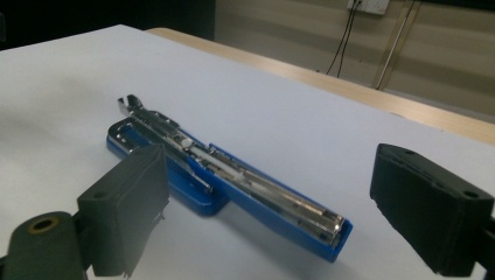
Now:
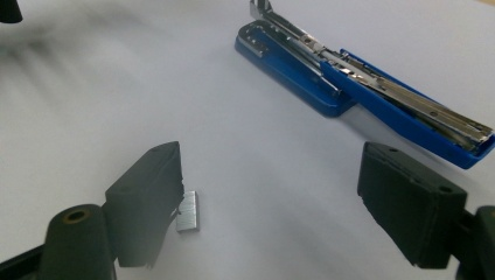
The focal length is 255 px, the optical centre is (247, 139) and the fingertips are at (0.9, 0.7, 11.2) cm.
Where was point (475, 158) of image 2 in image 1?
[335, 251]
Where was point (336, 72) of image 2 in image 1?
[203, 169]
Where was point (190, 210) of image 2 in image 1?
out of view
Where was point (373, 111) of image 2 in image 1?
[244, 207]
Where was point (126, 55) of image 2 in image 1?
out of view
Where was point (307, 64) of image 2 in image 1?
[178, 162]
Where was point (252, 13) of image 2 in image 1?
[122, 110]
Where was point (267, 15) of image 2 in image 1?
[139, 112]
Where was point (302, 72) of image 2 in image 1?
[175, 171]
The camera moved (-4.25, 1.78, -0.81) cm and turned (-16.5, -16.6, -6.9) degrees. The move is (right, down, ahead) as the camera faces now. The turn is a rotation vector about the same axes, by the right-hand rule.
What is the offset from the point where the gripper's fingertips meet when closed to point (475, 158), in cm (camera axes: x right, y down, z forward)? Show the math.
Match in image 1: (335, 251)
Lens distortion: small
With the camera's turn undone = (335, 251) rotated by (16.5, 16.6, 6.9) degrees = (405, 195)
Disparity in x = 405 − 475 = -70 px
Pixels from centre = 405 − 247 = 158 px
Depth = (focal length × move right − pixels from centre × move ahead) / disparity = (255 × (-4.25) − 158 × (-0.81)) / (-70) = (-1083.75 − (-127.98)) / (-70) = -955.77 / (-70) = 13.7 cm
Right of the camera = (x − centre x) × depth / focal length = (475 − 247) × 13.7 / 255 = 12.2 cm
Down from the camera = (y − centre y) × depth / focal length = (158 − 139) × 13.7 / 255 = 1.0 cm
Offset = (right, down, depth) − fingertips = (12.2, 1.0, 13.7) − (0.9, 0.7, 11.2) = (11.3, 0.3, 2.5) cm
Is that point where the fingertips would close? no
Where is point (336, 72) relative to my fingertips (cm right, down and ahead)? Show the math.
Match in image 1: (203, 169)
Lens distortion: small
With the camera's turn undone = (203, 169) rotated by (16.5, 16.6, 6.9) degrees = (279, 94)
Disparity in x = 279 − 336 = -57 px
Pixels from centre = 279 − 247 = 32 px
Depth = (focal length × move right − pixels from centre × move ahead) / disparity = (255 × (-4.25) − 32 × (-0.81)) / (-57) = (-1083.75 − (-25.92)) / (-57) = -1057.83 / (-57) = 18.6 cm
Right of the camera = (x − centre x) × depth / focal length = (336 − 247) × 18.6 / 255 = 6.5 cm
Down from the camera = (y − centre y) × depth / focal length = (72 − 139) × 18.6 / 255 = -4.9 cm
Offset = (right, down, depth) − fingertips = (6.5, -4.9, 18.6) − (0.9, 0.7, 11.2) = (5.6, -5.6, 7.4) cm
Is that point where the fingertips would close? no
